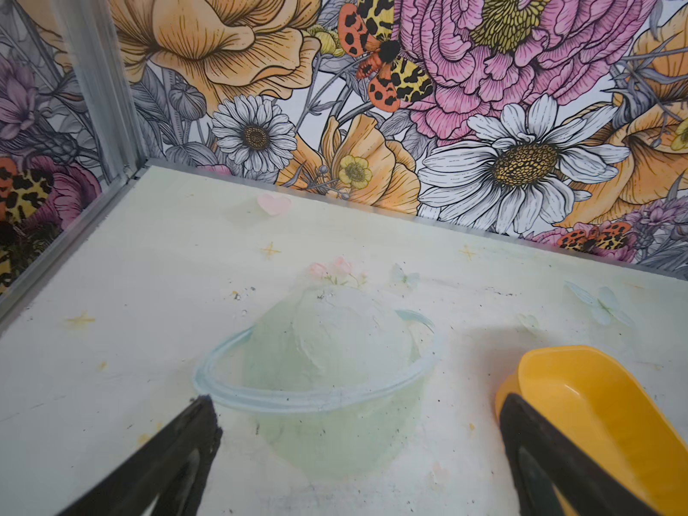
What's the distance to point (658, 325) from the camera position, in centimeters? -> Seen from the camera, point (658, 325) lies at a depth of 48.5cm.
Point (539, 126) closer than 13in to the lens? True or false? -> false
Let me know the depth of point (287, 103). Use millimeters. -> The range from the camera to point (287, 103) is 437mm.
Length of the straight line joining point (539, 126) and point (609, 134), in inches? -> Taking depth into account, point (539, 126) and point (609, 134) are 4.8in apart.
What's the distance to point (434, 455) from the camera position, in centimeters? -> The z-distance from the camera to point (434, 455) is 28.4cm.
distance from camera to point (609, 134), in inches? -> The distance from the camera to point (609, 134) is 17.3in.
